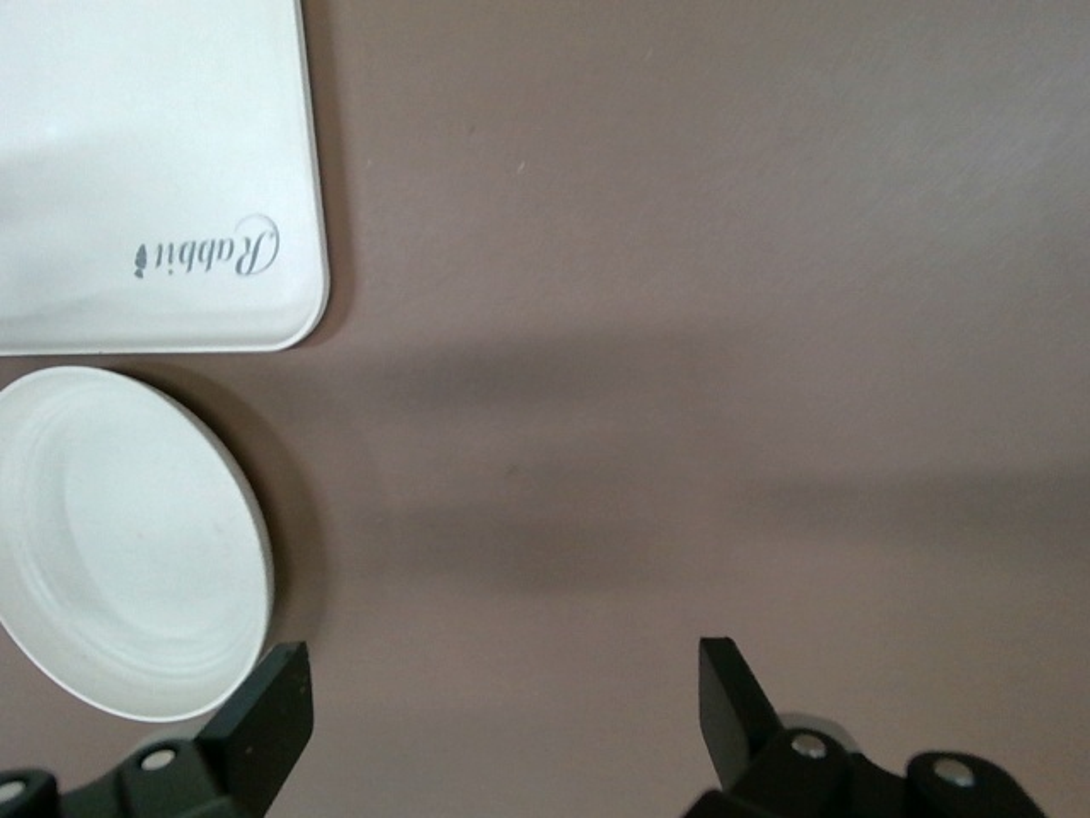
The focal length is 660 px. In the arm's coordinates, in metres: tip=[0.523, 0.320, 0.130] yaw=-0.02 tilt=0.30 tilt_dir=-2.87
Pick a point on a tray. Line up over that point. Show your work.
Tray: at (154, 169)
Going straight down, the gripper lands at: (607, 490)
Gap right in the picture: about -0.215 m
Gap up in the picture: about 0.144 m
Picture right, in the arm's axes = (cos(yaw), sin(yaw)) = (cos(-0.02), sin(-0.02)) = (1.000, -0.020)
Picture up, in the arm's axes = (-sin(yaw), cos(yaw)) = (0.020, 1.000)
Move = gap right * picture right + gap up * picture up = -0.215 * (1.000, -0.020) + 0.144 * (0.020, 1.000) = (-0.212, 0.148) m
Goal = tip + move = (0.523, 0.320) + (-0.212, 0.148) = (0.311, 0.468) m
Distance to move = sqrt((-0.212)^2 + 0.148^2) = 0.259 m
Lined up to begin with (within 0.02 m)? 0.259 >= 0.02, so no
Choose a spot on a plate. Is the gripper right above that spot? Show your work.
Plate: at (120, 546)
Going straight down, the gripper lands at: (607, 490)
Gap right in the picture: about -0.273 m
Gap up in the picture: about -0.052 m
Picture right, in the arm's axes = (cos(yaw), sin(yaw)) = (cos(-0.02), sin(-0.02)) = (1.000, -0.020)
Picture up, in the arm's axes = (-sin(yaw), cos(yaw)) = (0.020, 1.000)
Move = gap right * picture right + gap up * picture up = -0.273 * (1.000, -0.020) + (-0.052) * (0.020, 1.000) = (-0.274, -0.047) m
Goal = tip + move = (0.523, 0.320) + (-0.274, -0.047) = (0.249, 0.273) m
Distance to move = sqrt((-0.274)^2 + (-0.047)^2) = 0.278 m
Lined up (within 0.02 m)? 0.278 >= 0.02, so no
